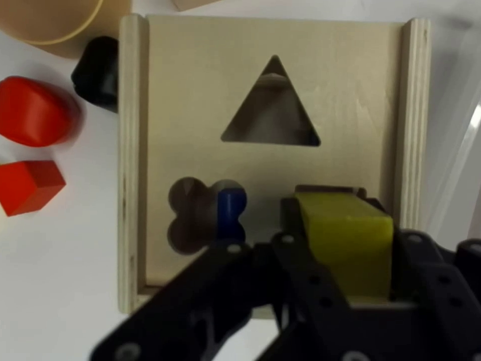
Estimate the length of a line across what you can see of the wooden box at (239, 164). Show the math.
True span ~ 14.2 cm
Endpoints: (119, 163), (420, 168)
Span in the image = sqrt((420 - 119)**2 + (168 - 163)**2) = 301 px
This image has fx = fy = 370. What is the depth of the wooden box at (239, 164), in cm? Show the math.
Distance from the camera = focal length * true span / span in the image = 370 * 14.2 / 301 = 17.5 cm
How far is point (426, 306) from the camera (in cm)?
9.0
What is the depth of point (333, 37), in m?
0.172
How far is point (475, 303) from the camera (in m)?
0.089
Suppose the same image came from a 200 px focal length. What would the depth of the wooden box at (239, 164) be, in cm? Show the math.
Distance from the camera = focal length * true span / span in the image = 200 * 14.2 / 301 = 9.4 cm
